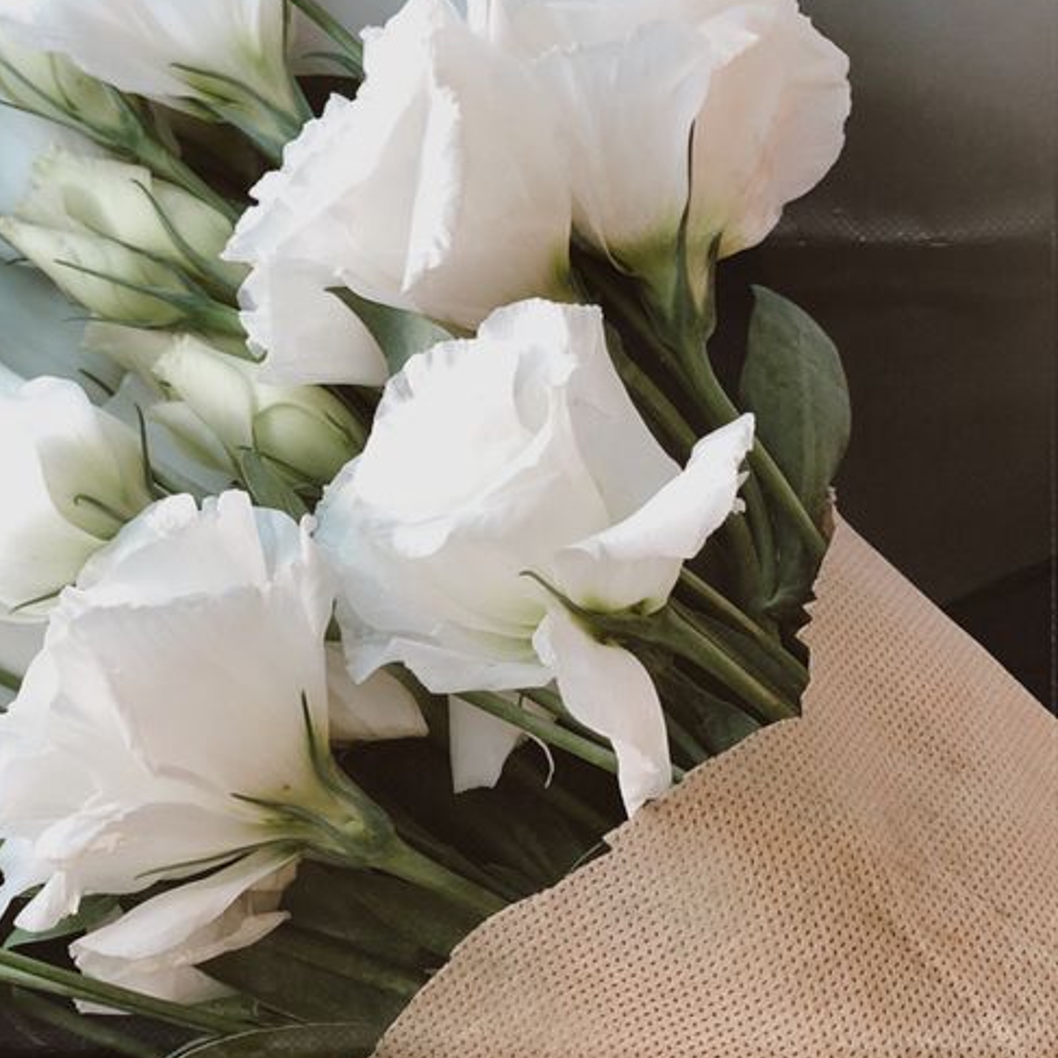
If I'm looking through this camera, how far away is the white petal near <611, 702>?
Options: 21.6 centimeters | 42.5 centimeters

42.5 centimeters

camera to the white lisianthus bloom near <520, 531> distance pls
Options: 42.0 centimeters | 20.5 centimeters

42.0 centimeters

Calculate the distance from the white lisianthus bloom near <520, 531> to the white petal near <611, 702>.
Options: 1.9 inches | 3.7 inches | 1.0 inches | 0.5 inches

1.0 inches

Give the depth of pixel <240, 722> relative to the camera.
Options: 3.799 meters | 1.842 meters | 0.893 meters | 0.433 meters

0.433 meters

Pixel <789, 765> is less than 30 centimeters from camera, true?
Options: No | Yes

No

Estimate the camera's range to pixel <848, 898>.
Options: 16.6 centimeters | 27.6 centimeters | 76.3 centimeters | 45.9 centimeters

45.9 centimeters

